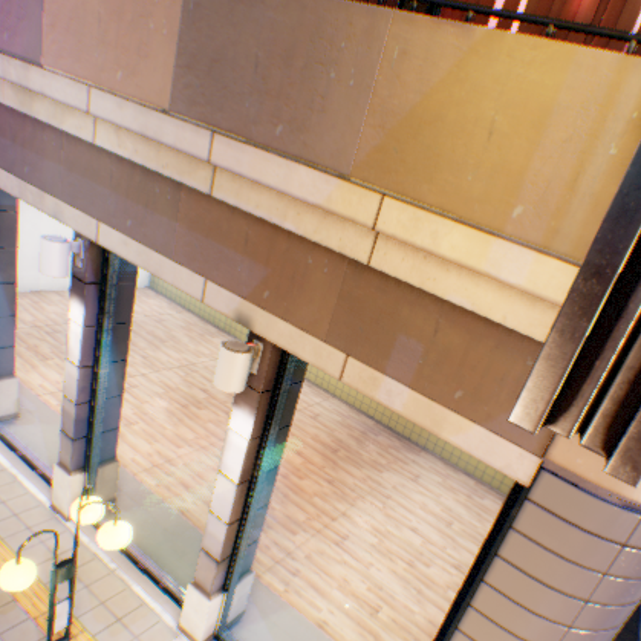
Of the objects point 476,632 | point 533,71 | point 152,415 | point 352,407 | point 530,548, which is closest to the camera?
point 533,71

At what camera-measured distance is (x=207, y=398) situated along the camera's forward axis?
11.8 meters

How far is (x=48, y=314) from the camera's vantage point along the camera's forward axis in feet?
45.5

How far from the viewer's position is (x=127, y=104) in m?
5.13

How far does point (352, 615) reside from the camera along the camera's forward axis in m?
6.80

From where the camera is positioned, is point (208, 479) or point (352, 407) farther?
point (352, 407)

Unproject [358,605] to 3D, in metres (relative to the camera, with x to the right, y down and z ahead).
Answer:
(0.58, 4.38, 7.01)

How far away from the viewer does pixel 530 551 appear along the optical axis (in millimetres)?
3276

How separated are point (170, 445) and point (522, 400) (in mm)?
9354

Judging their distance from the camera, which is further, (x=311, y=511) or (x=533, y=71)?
(x=311, y=511)

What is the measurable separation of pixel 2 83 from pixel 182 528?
6297 millimetres

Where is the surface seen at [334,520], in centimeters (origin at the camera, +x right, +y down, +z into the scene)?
(26, 373, 870)

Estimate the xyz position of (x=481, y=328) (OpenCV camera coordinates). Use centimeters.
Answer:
(117, 6, 344)

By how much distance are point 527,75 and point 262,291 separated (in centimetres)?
270

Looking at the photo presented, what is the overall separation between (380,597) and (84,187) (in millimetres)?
6923

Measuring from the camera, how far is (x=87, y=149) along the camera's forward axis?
593 centimetres

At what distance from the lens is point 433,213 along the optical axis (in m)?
3.38

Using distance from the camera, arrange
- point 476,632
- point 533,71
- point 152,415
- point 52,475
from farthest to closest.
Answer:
point 152,415, point 52,475, point 476,632, point 533,71

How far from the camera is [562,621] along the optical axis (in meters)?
3.25

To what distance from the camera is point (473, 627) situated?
11.8 feet

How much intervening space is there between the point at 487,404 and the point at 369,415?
31.8 ft

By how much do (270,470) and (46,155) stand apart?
14.8ft

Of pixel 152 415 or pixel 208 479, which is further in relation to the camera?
pixel 152 415
